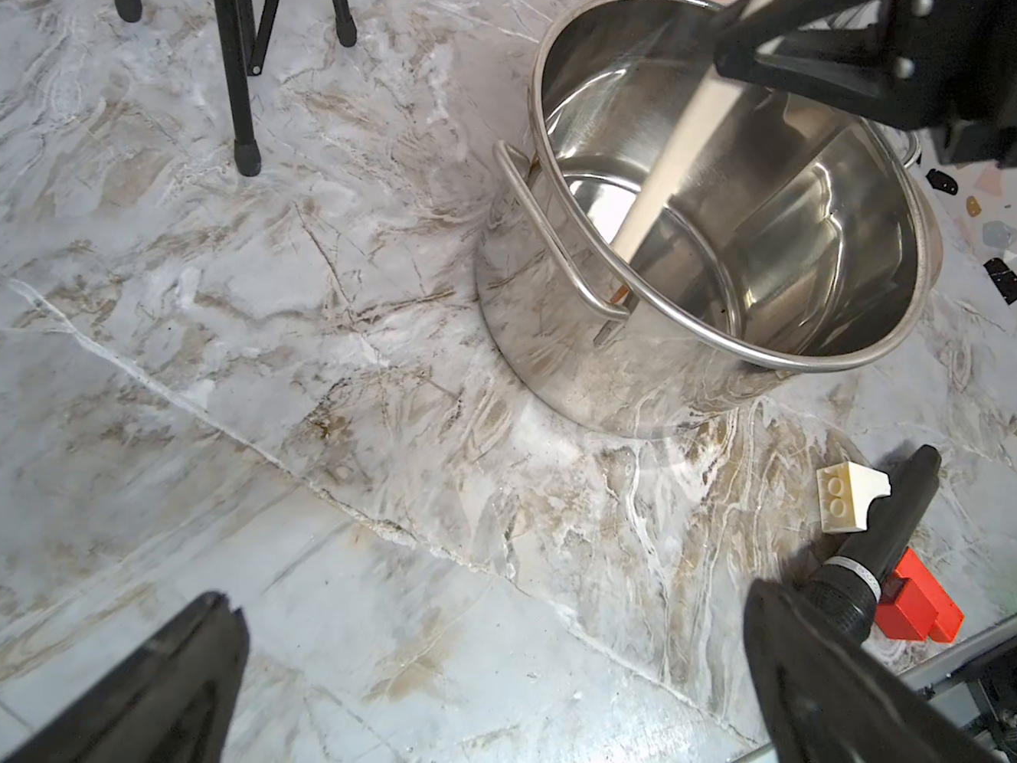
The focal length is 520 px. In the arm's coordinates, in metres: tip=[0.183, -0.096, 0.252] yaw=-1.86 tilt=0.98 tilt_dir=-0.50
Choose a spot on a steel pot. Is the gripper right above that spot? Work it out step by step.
Steel pot: pixel (776, 279)
Where the gripper would land: (376, 613)
Error right in the image ≈ 0.300 m
Error up in the image ≈ 0.228 m
Image right, in the arm's axes = (cos(yaw), sin(yaw)) = (cos(-1.86), sin(-1.86)) = (-0.285, -0.958)
Image up, in the arm's axes = (-sin(yaw), cos(yaw)) = (0.958, -0.285)
Move = error right × image right + error up × image up = 0.300 × (-0.285, -0.958) + 0.228 × (0.958, -0.285) = (0.133, -0.352) m
New position = tip + move = (0.183, -0.096) + (0.133, -0.352) = (0.316, -0.448) m
Length of the move = √(0.133² + (-0.352)²) = 0.376 m
Lined up (within 0.02 m)? 0.376 ≥ 0.02, so no
